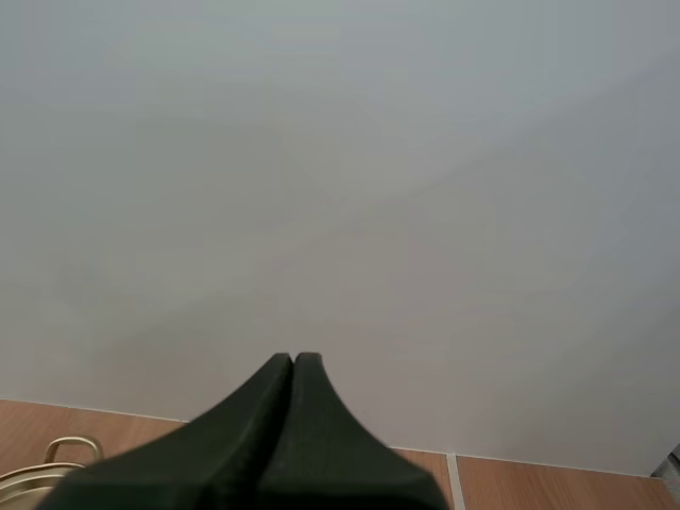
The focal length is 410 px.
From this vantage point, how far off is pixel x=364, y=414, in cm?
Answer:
Around 49.5 centimeters.
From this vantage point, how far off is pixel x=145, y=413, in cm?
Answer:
Around 52.6 centimeters.
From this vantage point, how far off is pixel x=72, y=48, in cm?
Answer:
Around 30.0 centimeters.
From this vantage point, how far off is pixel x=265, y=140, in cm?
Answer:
Around 32.7 centimeters.
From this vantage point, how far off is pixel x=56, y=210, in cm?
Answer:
Around 37.4 centimeters.
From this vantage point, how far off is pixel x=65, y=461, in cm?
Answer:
Around 46.9 centimeters.
